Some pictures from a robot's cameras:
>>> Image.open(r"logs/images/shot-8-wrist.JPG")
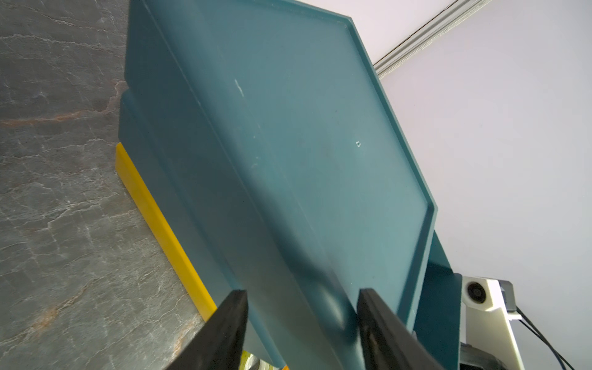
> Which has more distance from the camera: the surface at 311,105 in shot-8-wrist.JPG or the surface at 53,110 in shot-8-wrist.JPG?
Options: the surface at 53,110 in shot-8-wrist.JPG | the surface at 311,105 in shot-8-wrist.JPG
the surface at 53,110 in shot-8-wrist.JPG
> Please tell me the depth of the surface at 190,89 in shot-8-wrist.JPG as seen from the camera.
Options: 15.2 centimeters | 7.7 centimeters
7.7 centimeters
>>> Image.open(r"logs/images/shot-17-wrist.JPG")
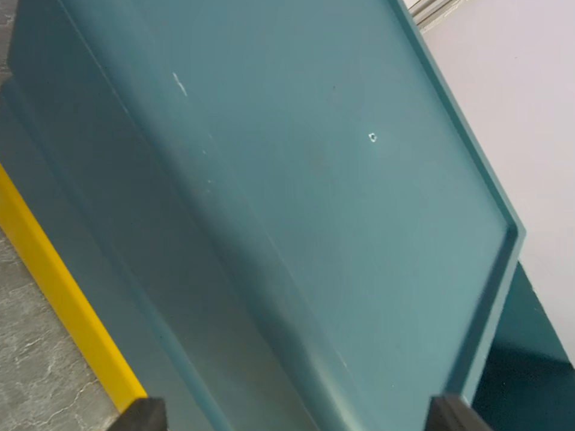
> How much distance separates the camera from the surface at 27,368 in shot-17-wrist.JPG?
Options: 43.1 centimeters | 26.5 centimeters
26.5 centimeters
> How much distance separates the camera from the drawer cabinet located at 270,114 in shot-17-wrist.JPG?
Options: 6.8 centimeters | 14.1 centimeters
14.1 centimeters
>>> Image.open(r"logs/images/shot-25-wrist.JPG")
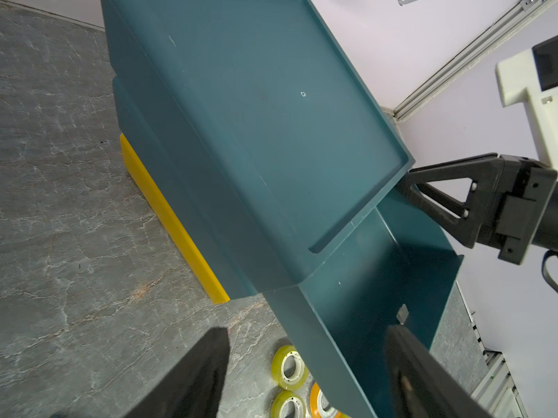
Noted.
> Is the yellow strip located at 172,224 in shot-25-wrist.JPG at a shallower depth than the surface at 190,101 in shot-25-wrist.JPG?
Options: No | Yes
No
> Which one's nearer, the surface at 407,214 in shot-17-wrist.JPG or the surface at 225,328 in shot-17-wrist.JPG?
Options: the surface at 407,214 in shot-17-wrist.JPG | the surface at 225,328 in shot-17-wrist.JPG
the surface at 225,328 in shot-17-wrist.JPG
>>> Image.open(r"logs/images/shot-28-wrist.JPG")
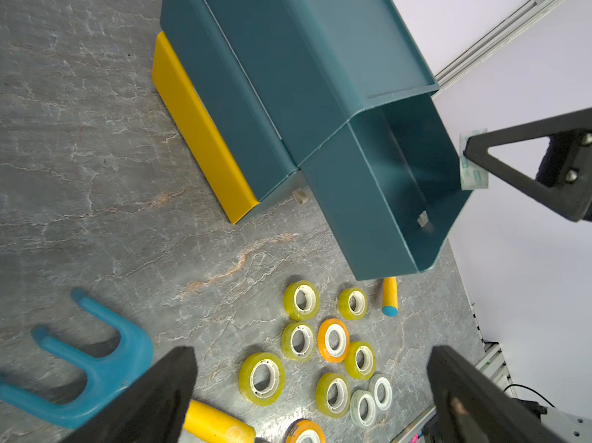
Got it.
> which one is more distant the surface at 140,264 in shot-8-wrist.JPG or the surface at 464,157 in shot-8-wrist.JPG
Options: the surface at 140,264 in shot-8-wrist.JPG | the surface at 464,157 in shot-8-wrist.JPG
the surface at 464,157 in shot-8-wrist.JPG
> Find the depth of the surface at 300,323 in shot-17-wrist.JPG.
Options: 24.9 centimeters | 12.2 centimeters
12.2 centimeters
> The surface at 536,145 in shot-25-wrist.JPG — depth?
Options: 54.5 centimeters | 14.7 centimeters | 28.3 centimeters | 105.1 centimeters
14.7 centimeters
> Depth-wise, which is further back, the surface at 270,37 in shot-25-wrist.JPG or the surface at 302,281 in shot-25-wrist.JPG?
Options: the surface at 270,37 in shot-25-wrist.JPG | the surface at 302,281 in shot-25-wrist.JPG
the surface at 270,37 in shot-25-wrist.JPG
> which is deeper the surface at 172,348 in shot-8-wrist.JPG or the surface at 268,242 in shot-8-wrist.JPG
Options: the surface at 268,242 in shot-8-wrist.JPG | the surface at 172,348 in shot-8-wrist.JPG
the surface at 172,348 in shot-8-wrist.JPG
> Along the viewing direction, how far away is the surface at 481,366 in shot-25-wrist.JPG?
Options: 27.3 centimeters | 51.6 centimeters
51.6 centimeters
